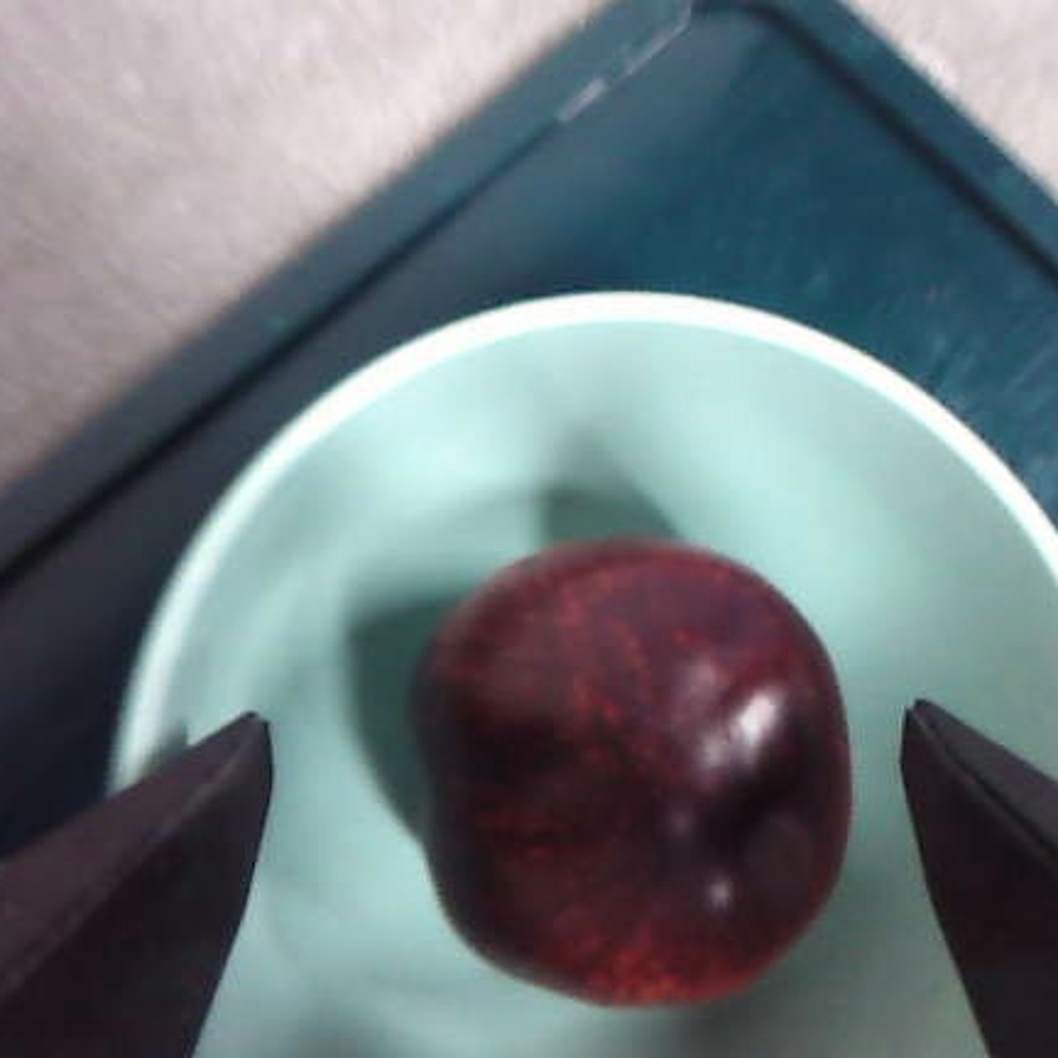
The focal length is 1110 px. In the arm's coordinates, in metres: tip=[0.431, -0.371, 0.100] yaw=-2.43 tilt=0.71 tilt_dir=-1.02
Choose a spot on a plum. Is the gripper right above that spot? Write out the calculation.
Plum: pixel (637, 772)
Where the gripper would land: (600, 739)
Gap right in the image ≈ 0.004 m
Gap up in the image ≈ -0.003 m
Image right, in the arm's axes = (cos(yaw), sin(yaw)) = (cos(-2.43), sin(-2.43)) = (-0.757, -0.653)
Image up, in the arm's axes = (-sin(yaw), cos(yaw)) = (0.653, -0.757)
Move = gap right × image right + gap up × image up = 0.004 × (-0.757, -0.653) + (-0.003) × (0.653, -0.757) = (-0.005, 0.000) m
Target = tip + move = (0.431, -0.371) + (-0.005, 0.000) = (0.426, -0.371) m
Distance to move = √((-0.005)² + 0.000²) = 0.005 m
Lined up (within 0.02 m)? 0.005 < 0.02, so yes
